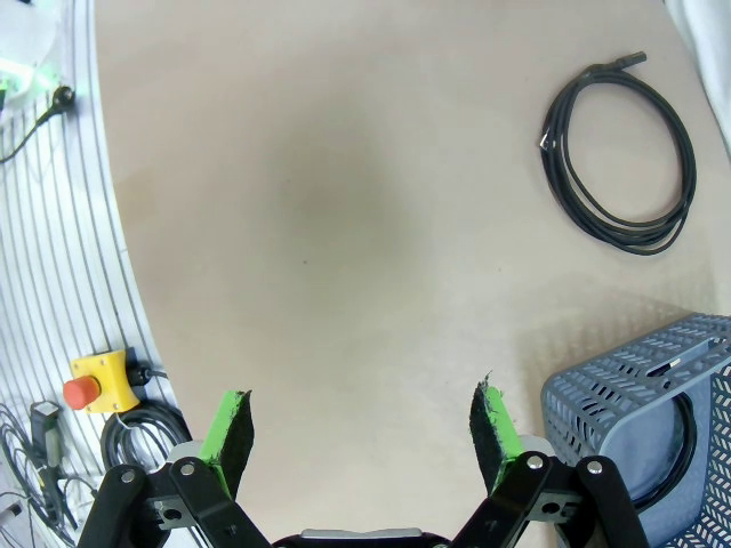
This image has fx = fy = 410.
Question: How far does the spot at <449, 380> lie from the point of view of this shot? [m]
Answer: about 0.323 m

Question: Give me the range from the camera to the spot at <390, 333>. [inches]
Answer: about 12.7 in

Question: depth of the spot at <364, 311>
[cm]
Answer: about 32.1 cm

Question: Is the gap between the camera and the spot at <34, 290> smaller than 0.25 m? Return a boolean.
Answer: false

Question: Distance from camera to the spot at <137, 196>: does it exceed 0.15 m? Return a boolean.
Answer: true

